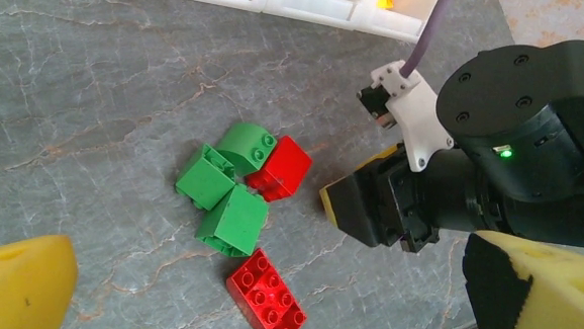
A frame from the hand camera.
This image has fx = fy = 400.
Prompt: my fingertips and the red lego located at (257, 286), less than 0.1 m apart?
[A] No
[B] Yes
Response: [A]

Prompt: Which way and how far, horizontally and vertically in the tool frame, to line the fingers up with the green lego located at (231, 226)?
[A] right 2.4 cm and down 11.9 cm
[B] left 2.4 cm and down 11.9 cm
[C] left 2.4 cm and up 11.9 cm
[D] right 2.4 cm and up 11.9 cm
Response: [B]

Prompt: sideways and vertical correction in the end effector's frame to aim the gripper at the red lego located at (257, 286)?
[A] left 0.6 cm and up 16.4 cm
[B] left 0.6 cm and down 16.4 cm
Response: [B]

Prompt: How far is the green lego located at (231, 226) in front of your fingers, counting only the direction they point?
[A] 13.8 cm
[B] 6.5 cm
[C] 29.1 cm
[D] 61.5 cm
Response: [A]

